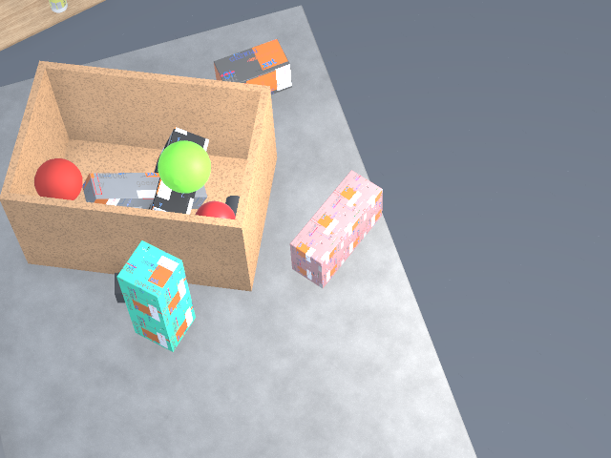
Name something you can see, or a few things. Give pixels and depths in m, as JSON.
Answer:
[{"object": "box", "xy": [257, 67], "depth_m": 2.503}]

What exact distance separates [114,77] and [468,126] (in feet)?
4.590

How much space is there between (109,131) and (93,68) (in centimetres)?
17.5

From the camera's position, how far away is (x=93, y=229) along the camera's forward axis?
2.267 metres

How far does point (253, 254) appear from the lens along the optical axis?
2347 mm

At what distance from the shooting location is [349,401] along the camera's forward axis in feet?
7.484

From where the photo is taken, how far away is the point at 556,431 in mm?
3158

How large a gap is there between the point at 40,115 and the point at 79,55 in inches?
53.80

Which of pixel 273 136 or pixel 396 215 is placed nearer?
pixel 273 136

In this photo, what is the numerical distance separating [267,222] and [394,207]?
1037 millimetres

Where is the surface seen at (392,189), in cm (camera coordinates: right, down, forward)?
(20.9, -9.5, 346.1)

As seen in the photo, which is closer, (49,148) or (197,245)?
(197,245)

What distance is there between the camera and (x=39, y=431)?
2.275m

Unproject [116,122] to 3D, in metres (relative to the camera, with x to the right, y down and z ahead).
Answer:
(-0.320, -0.181, 2.454)

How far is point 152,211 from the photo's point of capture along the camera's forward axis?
2204 mm

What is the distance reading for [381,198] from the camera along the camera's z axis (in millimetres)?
2382

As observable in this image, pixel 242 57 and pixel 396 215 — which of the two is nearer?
pixel 242 57

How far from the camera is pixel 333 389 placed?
7.518 ft
